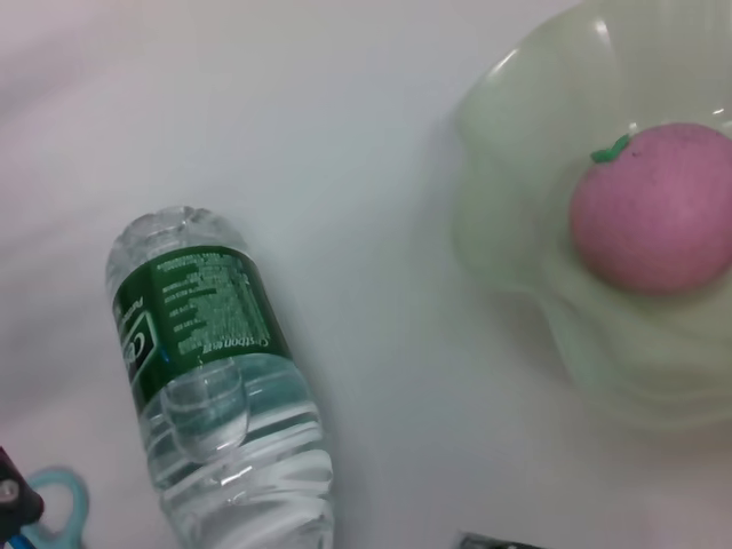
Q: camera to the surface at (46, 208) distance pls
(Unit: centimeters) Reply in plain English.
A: The distance from the camera to the surface at (46, 208) comes out to 37.1 cm.
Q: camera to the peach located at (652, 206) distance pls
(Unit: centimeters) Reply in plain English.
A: The distance from the camera to the peach located at (652, 206) comes out to 24.4 cm.
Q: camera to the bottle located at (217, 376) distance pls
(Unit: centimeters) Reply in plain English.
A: The distance from the camera to the bottle located at (217, 376) comes out to 23.0 cm.
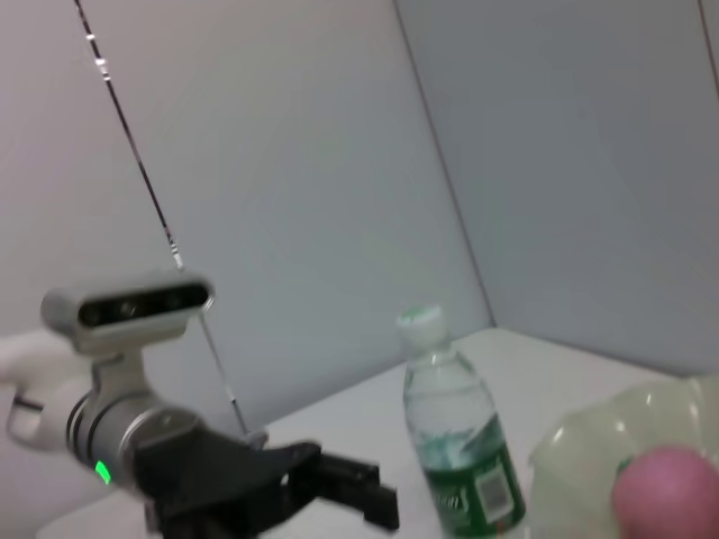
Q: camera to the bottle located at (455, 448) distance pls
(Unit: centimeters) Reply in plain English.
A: The distance from the camera to the bottle located at (455, 448) comes out to 42.2 cm.
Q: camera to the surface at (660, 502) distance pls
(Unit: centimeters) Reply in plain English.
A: The distance from the camera to the surface at (660, 502) comes out to 39.0 cm.
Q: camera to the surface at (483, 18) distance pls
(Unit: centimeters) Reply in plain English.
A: The distance from the camera to the surface at (483, 18) comes out to 69.1 cm.
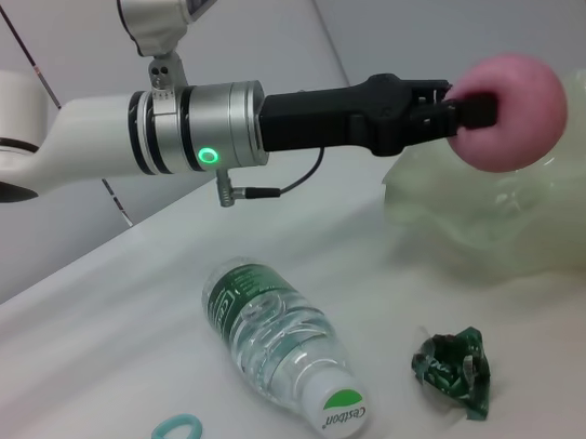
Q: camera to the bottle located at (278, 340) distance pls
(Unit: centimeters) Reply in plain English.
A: The distance from the camera to the bottle located at (278, 340) comes out to 36.0 cm.
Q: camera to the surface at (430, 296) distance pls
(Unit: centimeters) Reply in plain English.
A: The distance from the camera to the surface at (430, 296) comes out to 43.1 cm.
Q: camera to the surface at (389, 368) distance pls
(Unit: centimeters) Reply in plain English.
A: The distance from the camera to the surface at (389, 368) comes out to 38.5 cm.
